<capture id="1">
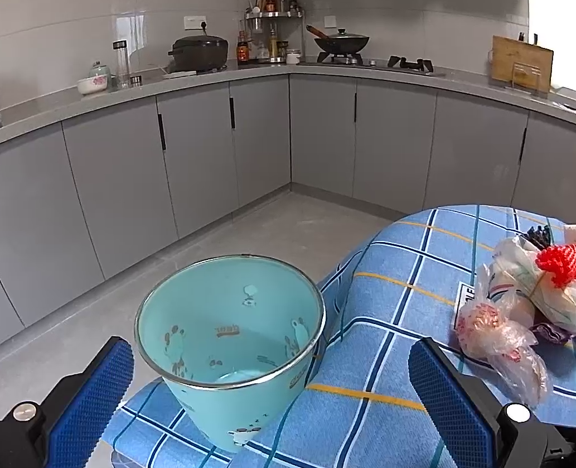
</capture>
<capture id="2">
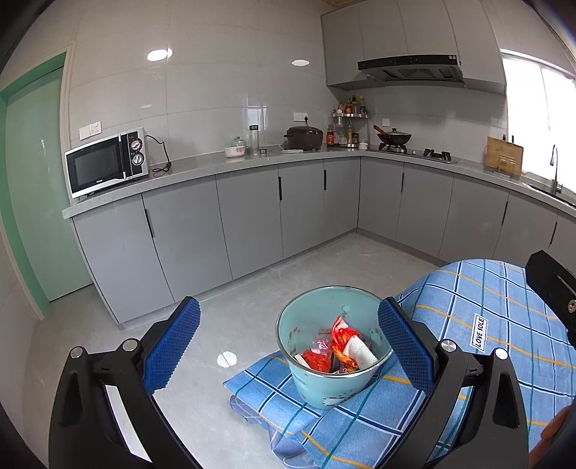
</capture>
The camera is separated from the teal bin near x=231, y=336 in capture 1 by 52.7 cm.
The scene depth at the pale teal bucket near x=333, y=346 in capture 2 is 43.5 cm.
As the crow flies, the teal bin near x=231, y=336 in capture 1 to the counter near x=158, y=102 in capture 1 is 103.2 cm.
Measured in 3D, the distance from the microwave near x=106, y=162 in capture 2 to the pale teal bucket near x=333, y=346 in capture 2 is 123.0 cm.
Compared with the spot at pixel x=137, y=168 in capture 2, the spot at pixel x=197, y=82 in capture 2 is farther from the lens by 36.5 cm.
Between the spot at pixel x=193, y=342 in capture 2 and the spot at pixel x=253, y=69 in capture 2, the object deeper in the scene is the spot at pixel x=253, y=69 in capture 2.
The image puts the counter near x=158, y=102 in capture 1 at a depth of 119.6 cm.
